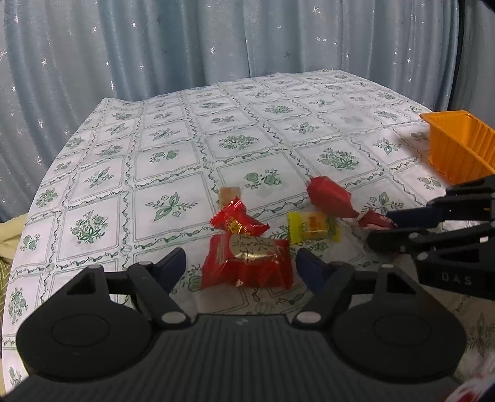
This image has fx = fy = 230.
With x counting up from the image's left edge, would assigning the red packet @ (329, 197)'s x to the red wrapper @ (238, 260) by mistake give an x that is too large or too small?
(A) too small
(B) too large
B
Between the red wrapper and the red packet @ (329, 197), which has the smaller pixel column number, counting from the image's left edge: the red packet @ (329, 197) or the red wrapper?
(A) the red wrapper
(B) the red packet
A
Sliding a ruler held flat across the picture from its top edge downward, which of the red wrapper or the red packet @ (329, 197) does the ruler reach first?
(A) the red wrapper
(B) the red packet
B
